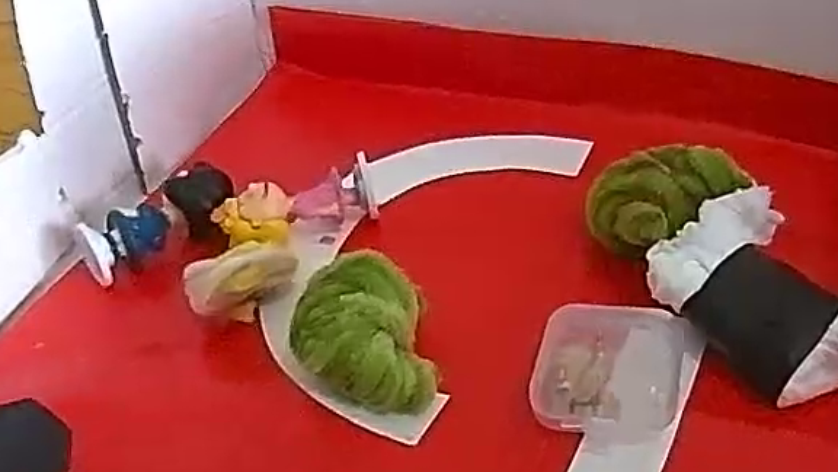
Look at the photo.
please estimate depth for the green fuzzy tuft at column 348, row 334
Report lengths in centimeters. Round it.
21cm.
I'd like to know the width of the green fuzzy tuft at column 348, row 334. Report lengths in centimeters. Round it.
4cm.
